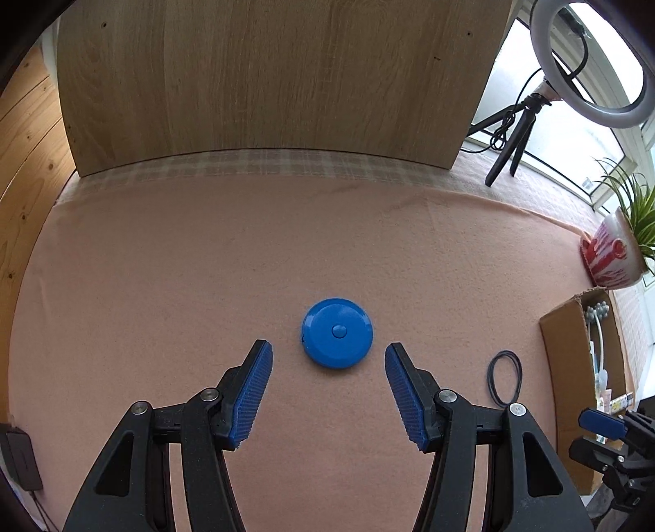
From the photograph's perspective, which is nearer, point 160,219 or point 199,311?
point 199,311

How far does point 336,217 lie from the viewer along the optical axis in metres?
0.227

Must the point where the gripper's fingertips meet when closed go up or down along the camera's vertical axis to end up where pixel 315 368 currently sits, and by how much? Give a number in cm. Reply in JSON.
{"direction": "down", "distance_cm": 2.6}

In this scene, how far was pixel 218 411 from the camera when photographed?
69 millimetres

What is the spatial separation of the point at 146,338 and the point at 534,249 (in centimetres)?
46.5

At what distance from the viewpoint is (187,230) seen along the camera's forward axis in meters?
0.194

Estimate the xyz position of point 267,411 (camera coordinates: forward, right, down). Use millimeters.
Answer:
(146, -40, 87)

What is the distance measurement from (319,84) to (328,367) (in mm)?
268

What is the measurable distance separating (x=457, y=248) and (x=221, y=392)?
249 millimetres

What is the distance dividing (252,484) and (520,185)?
599 mm

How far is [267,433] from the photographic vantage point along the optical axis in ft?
0.455

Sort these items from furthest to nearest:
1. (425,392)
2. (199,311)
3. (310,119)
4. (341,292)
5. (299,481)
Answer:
(310,119) → (341,292) → (199,311) → (299,481) → (425,392)

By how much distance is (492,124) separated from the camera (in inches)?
11.58

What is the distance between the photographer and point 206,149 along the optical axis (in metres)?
0.243

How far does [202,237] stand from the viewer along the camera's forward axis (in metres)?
0.194

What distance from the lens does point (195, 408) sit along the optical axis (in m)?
0.065

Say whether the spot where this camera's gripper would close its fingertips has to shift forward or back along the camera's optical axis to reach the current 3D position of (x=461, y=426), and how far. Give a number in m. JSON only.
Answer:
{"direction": "back", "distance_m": 0.073}

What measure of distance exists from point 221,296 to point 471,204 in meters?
0.308

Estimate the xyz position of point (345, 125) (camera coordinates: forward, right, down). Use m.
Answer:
(0.252, 0.019, -0.178)

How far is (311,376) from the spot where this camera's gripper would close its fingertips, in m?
0.046

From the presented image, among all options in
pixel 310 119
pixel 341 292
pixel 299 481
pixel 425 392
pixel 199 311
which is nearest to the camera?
pixel 425 392

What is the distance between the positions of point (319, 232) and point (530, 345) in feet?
0.842

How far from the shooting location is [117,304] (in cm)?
15.2

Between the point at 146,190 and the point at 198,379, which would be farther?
the point at 146,190

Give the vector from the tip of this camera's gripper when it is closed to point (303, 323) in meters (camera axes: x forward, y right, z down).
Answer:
(0.037, -0.017, -0.005)

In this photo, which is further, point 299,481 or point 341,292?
point 341,292

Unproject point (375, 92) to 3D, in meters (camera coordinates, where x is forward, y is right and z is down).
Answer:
(0.219, 0.051, -0.206)
